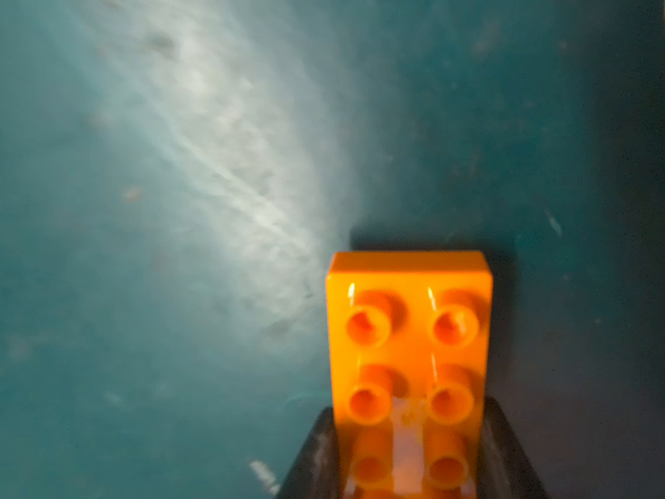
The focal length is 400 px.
**Question:** How far off is pixel [55, 201] from whoever took this picture (millimeters)? No need to be exact. Tell me briefly.
**Answer:** 100 mm or so.

**Question:** Which one is closer to the lens, pixel [584, 116] or pixel [211, 337], in this image? Tell me briefly.
**Answer:** Pixel [584, 116], it seems.

**Question:** Would you say pixel [250, 345] sits under 57 mm away from the camera?
**Answer:** nope

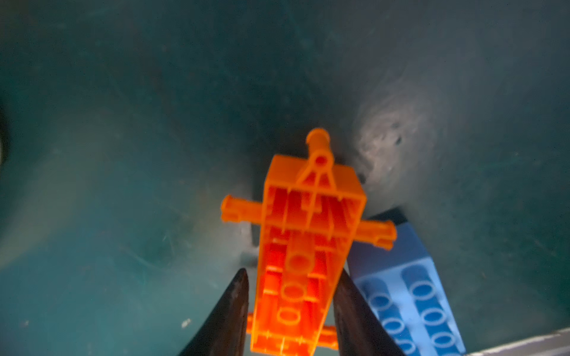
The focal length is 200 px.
**Question:** How far off is pixel [138, 117] from whoever took this picture (millimeters)? No need to be exact. Tell me briefly.
**Answer:** 82 mm or so.

**Question:** Which one is closer to the lens, pixel [191, 149] or pixel [217, 289], in this image? Tell me briefly.
**Answer:** Pixel [191, 149], it seems.

**Question:** Would you say pixel [231, 317] sits under 40 mm away from the camera?
**Answer:** nope

